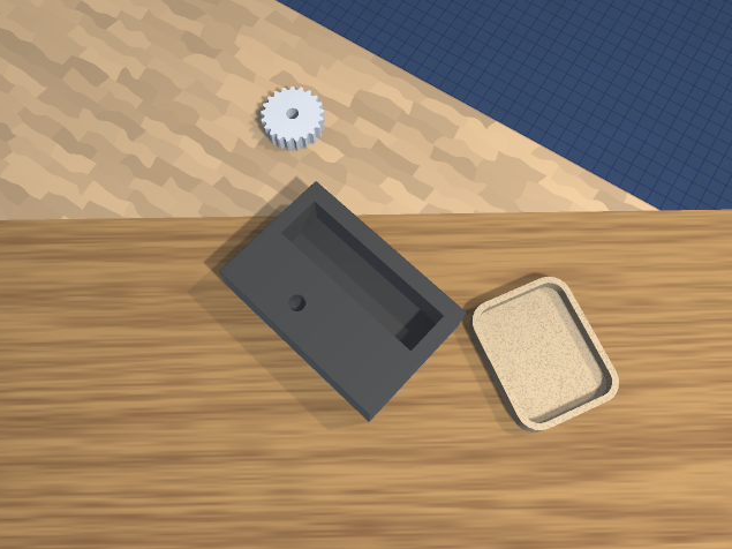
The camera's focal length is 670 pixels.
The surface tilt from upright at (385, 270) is 3 deg.
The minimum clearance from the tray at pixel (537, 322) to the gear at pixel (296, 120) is 0.15m.
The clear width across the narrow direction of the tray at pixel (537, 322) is 0.05m.
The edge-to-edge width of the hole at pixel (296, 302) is 0.01m.
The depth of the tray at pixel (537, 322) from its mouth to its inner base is 0.01m.
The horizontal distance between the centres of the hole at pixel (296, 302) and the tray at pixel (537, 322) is 0.14m.
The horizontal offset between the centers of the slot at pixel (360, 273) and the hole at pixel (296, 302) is 0.04m.
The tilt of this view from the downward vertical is 19 deg.
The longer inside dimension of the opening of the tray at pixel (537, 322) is 0.07m.
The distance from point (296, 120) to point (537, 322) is 0.19m.
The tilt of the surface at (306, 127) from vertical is 89 deg.
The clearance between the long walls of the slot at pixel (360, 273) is 0.03m.
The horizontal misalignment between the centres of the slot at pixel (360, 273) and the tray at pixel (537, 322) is 0.11m.
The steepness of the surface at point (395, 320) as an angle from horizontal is 0 deg.
